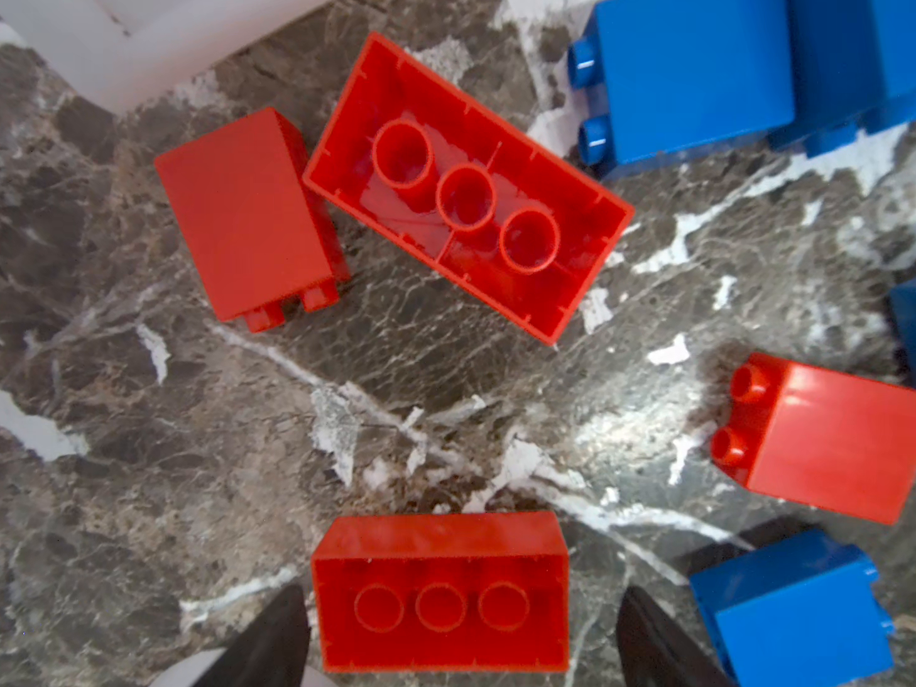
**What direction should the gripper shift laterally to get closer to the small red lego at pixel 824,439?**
Right.

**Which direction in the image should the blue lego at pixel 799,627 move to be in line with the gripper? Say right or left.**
Left.

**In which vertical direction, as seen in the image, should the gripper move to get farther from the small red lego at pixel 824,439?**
Down.

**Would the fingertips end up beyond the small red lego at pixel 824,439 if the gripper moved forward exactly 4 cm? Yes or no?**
Yes.

